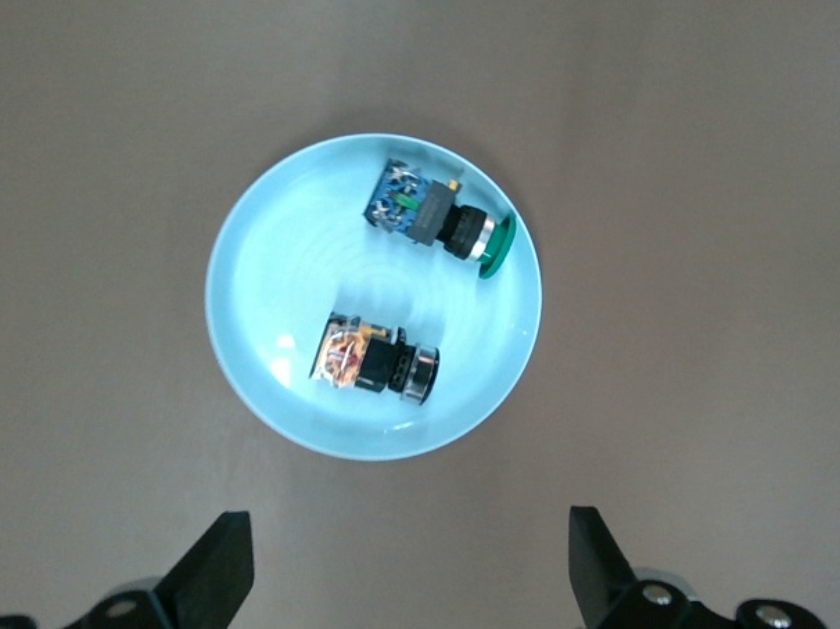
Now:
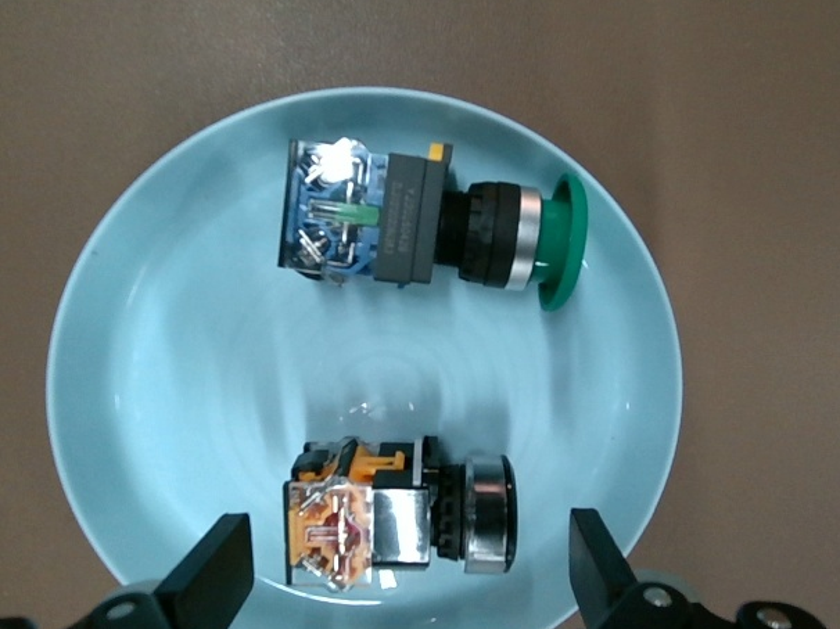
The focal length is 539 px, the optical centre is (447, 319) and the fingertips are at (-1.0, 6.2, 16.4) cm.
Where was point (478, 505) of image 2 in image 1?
[418, 366]
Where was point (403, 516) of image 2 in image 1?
[381, 358]
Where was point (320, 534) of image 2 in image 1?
[335, 355]
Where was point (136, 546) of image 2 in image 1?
[228, 336]
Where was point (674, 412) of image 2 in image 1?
[526, 351]
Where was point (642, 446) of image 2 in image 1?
[506, 369]
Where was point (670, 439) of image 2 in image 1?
[520, 369]
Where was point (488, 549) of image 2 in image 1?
[416, 389]
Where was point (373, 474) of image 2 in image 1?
[369, 334]
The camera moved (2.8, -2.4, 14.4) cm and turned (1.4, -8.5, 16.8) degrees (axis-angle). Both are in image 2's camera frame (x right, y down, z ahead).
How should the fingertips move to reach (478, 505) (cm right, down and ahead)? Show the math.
Match in image 1: (418, 366)
Lens distortion: small
Without the rotation = (418, 366) rotated by (-1.4, 8.5, -16.8) degrees = (514, 374)
Disparity in y = 374 − 505 = -131 px
Pixels from centre = 374 − 319 = 55 px
Depth = (focal length × move down − pixels from centre × move ahead) / disparity = (539 × (-2.4) − 55 × 14.4) / (-131) = (-1293.6 − 792) / (-131) = -2085.6 / (-131) = 15.9 cm
Right of the camera = (x − centre x) × depth / focal length = (478 − 447) × 15.9 / 539 = 0.9 cm
Down from the camera = (y − centre y) × depth / focal length = (505 − 319) × 15.9 / 539 = 5.5 cm
Offset = (right, down, depth) − fingertips = (0.9, 5.5, 15.9) − (-1.0, 6.2, 16.4) = (1.9, -0.7, -0.5) cm
Would closing now pinch that exact spot? yes
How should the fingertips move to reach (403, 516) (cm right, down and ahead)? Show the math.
Match in image 1: (381, 358)
Lens distortion: small
Without the rotation = (381, 358) rotated by (-1.4, 8.5, -16.8) degrees = (476, 377)
Disparity in y = 377 − 516 = -139 px
Pixels from centre = 377 − 319 = 58 px
Depth = (focal length × move down − pixels from centre × move ahead) / disparity = (539 × (-2.4) − 58 × 14.4) / (-139) = (-1293.6 − 835.2) / (-139) = -2128.8 / (-139) = 15.3 cm
Right of the camera = (x − centre x) × depth / focal length = (403 − 447) × 15.3 / 539 = -1.2 cm
Down from the camera = (y − centre y) × depth / focal length = (516 − 319) × 15.3 / 539 = 5.6 cm
Offset = (right, down, depth) − fingertips = (-1.2, 5.6, 15.3) − (-1.0, 6.2, 16.4) = (-0.2, -0.6, -1.1) cm
Would closing now pinch that exact spot? yes
